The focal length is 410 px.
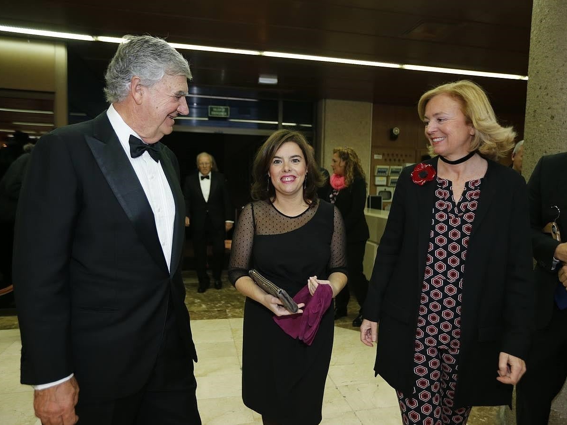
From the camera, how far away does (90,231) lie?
129 centimetres

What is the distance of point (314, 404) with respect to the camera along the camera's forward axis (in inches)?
74.8

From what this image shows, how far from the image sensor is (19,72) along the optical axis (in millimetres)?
4952

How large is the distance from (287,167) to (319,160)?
638 cm

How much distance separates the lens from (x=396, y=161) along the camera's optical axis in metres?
8.70

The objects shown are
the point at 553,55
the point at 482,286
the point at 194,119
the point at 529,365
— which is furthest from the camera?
the point at 194,119

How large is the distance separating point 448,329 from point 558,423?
3.92 feet

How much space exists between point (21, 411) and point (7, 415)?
0.08 meters

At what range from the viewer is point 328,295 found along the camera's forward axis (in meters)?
1.76

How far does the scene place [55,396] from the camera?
4.05ft

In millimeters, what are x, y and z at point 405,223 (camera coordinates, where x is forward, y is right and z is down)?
(1727, 513, 47)

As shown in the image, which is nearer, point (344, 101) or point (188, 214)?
point (188, 214)

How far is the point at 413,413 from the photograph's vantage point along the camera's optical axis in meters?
1.68

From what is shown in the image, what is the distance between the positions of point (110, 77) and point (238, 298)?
444cm

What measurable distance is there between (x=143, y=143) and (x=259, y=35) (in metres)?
3.64

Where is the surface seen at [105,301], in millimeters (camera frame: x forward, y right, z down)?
(1317, -570, 287)

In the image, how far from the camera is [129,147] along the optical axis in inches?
55.2

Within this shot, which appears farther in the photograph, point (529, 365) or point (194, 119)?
point (194, 119)

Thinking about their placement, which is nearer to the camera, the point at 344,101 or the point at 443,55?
the point at 443,55

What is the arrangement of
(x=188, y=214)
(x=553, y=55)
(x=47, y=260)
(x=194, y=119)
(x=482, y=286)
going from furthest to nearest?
(x=194, y=119) > (x=188, y=214) > (x=553, y=55) > (x=482, y=286) > (x=47, y=260)

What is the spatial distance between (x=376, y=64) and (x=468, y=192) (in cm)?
457

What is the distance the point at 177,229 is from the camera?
1499 mm

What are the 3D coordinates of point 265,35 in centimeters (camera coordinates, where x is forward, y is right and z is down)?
(461, -20, -199)
